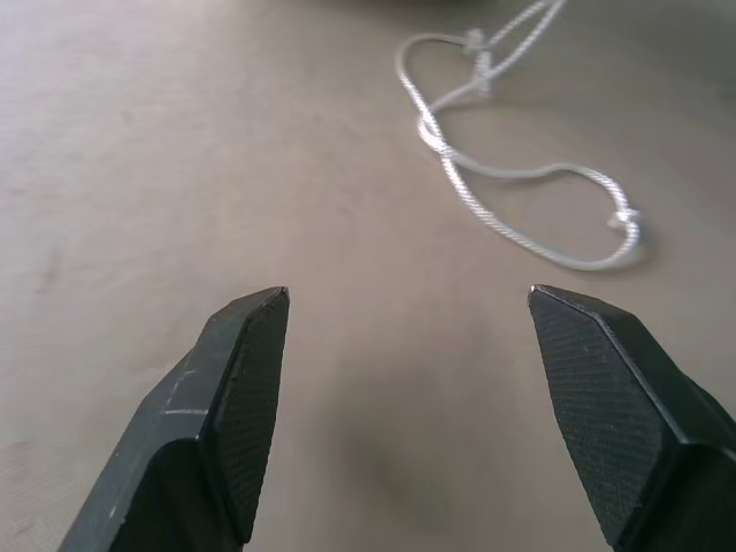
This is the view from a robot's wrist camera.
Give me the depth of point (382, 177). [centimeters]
16.4
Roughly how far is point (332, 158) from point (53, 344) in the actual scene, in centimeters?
10.3
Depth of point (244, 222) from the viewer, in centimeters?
14.2
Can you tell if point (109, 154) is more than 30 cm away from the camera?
Nope.
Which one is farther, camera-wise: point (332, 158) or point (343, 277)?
point (332, 158)
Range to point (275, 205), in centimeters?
14.8
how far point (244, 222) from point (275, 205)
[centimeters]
1.2
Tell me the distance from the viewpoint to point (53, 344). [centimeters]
11.2
